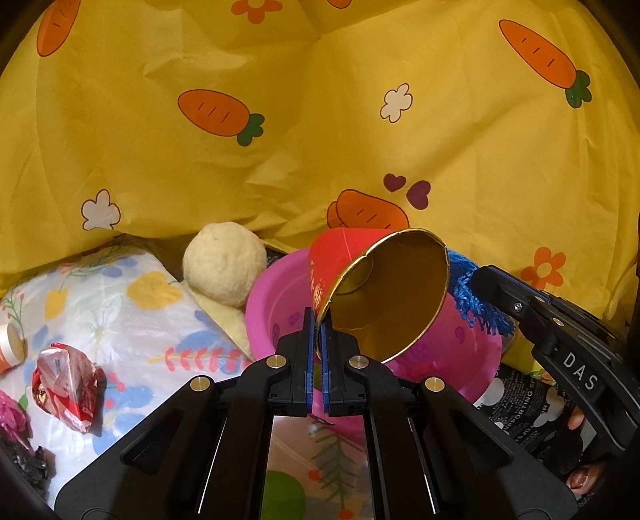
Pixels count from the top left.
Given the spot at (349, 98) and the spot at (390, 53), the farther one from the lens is the spot at (349, 98).
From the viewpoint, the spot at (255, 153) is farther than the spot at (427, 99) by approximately 0.155 m.
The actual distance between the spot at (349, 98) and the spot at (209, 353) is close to 0.436 m.
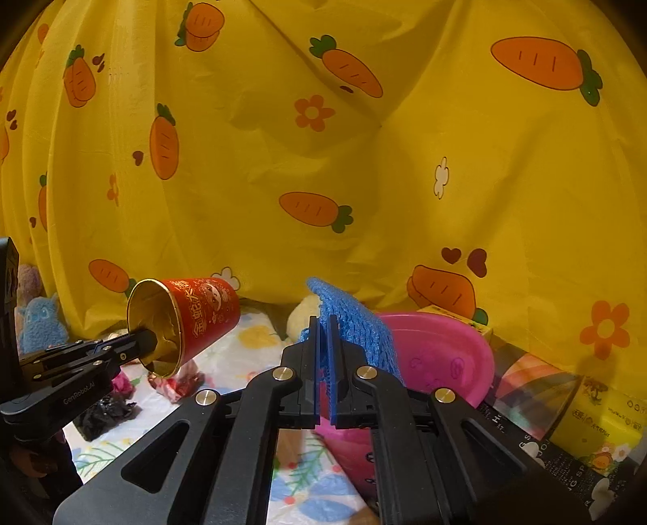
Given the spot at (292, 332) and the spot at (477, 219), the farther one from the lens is the spot at (292, 332).
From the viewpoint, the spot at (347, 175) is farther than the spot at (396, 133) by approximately 0.082 m.
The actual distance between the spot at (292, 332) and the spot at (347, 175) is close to 0.361 m.
